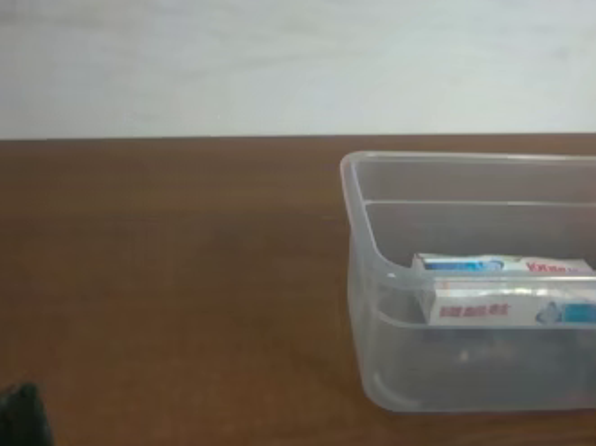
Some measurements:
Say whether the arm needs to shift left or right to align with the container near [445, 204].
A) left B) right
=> B
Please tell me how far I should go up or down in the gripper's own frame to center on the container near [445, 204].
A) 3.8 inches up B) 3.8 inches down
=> B
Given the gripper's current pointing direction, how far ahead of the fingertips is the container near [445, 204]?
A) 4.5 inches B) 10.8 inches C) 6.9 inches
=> B
